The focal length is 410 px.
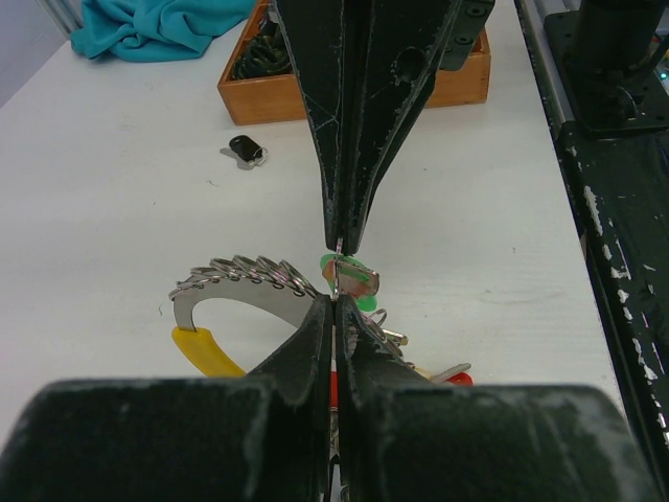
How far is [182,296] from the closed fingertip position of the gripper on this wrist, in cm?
6.3

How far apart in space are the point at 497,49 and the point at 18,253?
526 millimetres

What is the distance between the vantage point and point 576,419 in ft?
0.103

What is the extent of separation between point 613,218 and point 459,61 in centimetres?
20.3

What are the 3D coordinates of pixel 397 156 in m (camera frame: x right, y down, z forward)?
(0.051, -0.084, 0.365)

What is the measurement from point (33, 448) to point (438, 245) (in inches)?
11.31

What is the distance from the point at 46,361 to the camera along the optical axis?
0.997 ft

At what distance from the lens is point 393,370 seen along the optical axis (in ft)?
0.267

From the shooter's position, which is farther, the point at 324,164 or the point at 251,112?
the point at 251,112

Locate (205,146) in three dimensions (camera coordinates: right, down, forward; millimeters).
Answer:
(-142, -109, 428)

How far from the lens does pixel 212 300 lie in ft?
1.014

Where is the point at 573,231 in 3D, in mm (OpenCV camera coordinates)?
(165, -13, 287)

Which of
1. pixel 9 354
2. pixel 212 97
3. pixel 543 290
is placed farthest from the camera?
pixel 212 97

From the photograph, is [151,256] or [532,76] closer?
[151,256]

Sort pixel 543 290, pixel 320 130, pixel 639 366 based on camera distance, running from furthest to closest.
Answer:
pixel 543 290 > pixel 639 366 > pixel 320 130

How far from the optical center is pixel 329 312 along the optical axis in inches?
4.90

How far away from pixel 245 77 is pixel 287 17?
0.344m

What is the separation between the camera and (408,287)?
0.935ft

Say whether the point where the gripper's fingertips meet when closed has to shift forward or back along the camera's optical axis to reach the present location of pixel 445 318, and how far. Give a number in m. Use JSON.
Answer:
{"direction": "forward", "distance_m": 0.117}

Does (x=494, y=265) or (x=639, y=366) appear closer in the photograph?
(x=639, y=366)

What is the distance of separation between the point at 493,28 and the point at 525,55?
0.068 meters

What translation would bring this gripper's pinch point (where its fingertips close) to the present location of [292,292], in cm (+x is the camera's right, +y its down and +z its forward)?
(-1.6, -0.3, 0.4)

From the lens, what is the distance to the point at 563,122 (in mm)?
348

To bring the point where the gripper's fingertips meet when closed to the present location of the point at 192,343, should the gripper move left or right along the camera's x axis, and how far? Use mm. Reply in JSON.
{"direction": "left", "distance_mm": 66}

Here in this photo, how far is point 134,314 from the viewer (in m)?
0.315

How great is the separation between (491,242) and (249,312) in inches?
7.19

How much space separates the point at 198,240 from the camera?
34.9 centimetres
